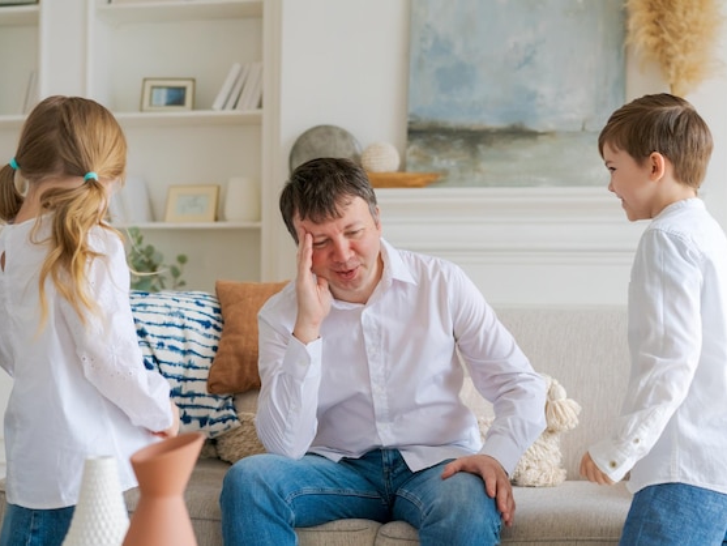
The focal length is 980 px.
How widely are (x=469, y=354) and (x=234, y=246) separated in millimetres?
2528

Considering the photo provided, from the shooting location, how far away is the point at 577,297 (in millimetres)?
3733

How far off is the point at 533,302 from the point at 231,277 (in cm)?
146

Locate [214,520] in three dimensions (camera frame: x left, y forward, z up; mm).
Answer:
(318, 2099, -529)

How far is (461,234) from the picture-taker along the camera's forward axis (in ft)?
12.5

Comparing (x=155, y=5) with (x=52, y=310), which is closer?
(x=52, y=310)

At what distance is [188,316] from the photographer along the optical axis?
2.66 meters

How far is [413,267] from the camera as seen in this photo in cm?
220

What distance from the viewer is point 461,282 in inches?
85.3

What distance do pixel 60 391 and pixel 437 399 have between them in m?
0.81

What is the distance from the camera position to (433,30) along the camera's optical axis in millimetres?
3931

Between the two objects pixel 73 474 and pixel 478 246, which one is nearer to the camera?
pixel 73 474

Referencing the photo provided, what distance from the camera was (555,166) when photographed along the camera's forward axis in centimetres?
383

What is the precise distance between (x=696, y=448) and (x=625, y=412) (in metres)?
0.14

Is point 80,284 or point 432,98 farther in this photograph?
point 432,98

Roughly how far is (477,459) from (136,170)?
121 inches

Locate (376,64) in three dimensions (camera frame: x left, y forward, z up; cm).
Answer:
(-5, 399, 85)

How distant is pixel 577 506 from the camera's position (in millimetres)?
2047

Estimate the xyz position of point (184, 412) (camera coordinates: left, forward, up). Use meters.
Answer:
(0.47, 2.56, -0.36)

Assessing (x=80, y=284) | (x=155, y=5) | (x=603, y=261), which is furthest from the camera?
(x=155, y=5)

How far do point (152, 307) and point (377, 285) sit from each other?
76 cm

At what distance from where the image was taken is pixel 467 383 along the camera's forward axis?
258 centimetres

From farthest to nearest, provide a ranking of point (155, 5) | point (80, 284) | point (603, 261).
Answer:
point (155, 5)
point (603, 261)
point (80, 284)
